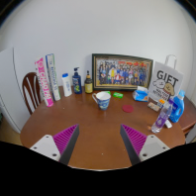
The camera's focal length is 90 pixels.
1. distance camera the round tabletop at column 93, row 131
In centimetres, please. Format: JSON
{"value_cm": 46.2}
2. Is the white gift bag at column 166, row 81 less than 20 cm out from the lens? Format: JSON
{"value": false}
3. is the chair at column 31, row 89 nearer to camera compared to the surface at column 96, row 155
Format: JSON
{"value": false}
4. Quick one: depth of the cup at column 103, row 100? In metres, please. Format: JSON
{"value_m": 0.531}
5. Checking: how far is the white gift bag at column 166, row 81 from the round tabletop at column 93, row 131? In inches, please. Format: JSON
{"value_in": 26.3}
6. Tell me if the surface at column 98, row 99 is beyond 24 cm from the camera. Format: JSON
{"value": true}
